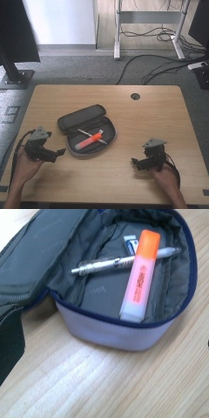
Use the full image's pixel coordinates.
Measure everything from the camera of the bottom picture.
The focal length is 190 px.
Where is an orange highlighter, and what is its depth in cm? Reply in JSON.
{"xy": [140, 274], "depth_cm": 20.7}
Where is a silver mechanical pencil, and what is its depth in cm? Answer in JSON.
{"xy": [120, 261], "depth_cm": 22.9}
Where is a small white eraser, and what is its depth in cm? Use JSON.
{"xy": [131, 244], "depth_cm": 25.5}
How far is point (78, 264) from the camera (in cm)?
23.2
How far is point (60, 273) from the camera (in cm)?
21.0
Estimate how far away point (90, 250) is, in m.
0.256
